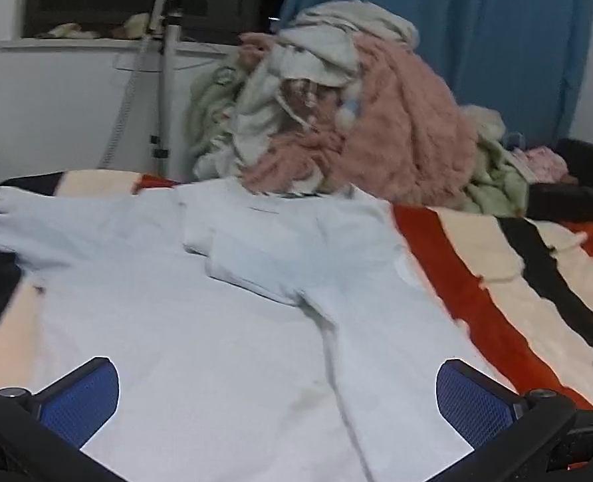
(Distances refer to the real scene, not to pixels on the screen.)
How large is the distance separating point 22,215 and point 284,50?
1.03m

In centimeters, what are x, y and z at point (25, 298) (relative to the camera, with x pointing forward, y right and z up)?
(41.0, -25.1, -5.3)

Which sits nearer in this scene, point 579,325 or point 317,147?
point 579,325

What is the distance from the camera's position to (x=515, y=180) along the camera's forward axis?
1.46 metres

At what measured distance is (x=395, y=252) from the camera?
0.64 metres

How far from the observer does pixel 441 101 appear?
4.499ft

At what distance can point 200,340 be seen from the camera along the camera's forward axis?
0.42m

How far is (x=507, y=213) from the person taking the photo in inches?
55.53

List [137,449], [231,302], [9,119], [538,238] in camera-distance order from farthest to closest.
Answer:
[9,119], [538,238], [231,302], [137,449]

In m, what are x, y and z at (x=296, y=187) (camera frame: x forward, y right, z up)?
(1.349, 0.001, 0.147)

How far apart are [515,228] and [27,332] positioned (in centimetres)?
77.1

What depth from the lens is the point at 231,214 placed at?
67.3cm

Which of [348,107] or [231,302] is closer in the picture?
[231,302]

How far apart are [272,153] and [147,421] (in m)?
1.09

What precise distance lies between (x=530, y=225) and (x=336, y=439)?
67.2cm

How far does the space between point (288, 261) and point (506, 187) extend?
3.751 ft

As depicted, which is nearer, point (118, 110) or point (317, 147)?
point (317, 147)

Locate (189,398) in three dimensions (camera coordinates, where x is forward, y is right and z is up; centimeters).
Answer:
(35.5, -8.0, -11.9)

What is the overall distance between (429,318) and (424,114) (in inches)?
36.83

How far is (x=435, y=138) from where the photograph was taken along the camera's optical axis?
133.2cm

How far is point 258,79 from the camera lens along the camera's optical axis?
136.2 centimetres

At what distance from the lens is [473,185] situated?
4.878 ft

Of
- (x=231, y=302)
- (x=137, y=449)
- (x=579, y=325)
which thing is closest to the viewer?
(x=137, y=449)
